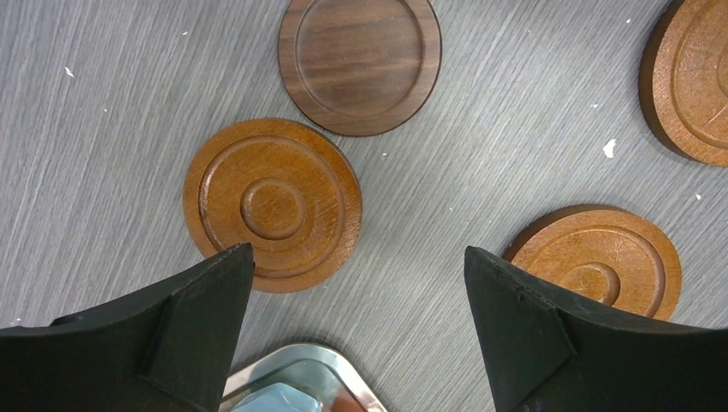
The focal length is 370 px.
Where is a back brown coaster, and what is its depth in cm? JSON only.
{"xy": [590, 248], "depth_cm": 22.3}
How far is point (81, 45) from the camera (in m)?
0.213
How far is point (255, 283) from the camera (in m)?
0.239
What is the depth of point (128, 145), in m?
0.229
